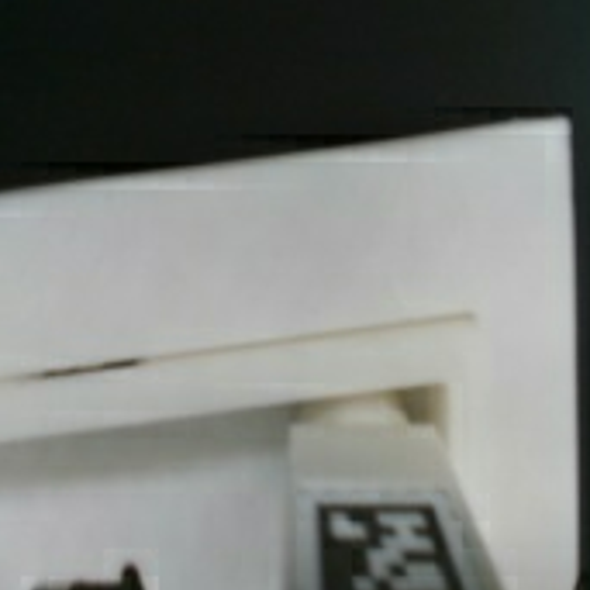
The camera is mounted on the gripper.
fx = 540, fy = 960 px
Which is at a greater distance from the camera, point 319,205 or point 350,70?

Point 350,70

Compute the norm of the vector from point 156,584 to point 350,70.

9.0 cm

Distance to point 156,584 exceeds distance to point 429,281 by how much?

3.7 cm

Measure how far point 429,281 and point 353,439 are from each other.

2.4 cm

